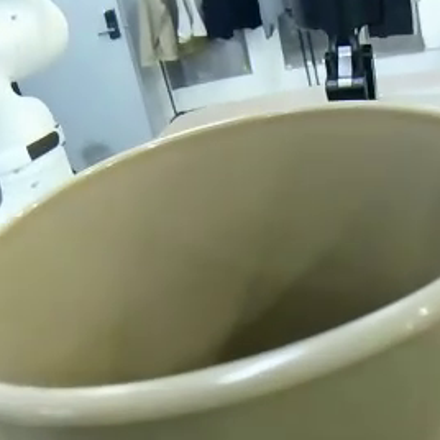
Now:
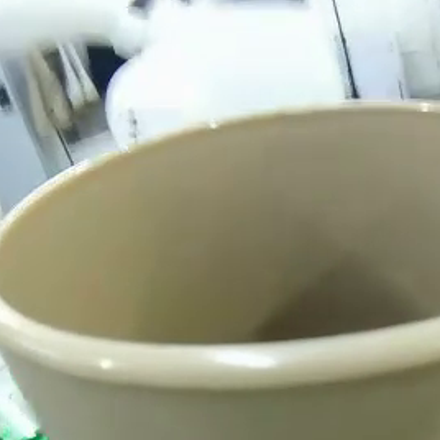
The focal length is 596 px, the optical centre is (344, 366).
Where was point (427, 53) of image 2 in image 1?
out of view
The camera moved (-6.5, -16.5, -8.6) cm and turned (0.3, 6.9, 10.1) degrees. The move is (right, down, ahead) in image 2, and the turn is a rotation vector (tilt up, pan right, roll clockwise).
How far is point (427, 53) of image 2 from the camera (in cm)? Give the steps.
Match in image 1: out of view, so can't triangulate
Depth ≈ 356.4 cm
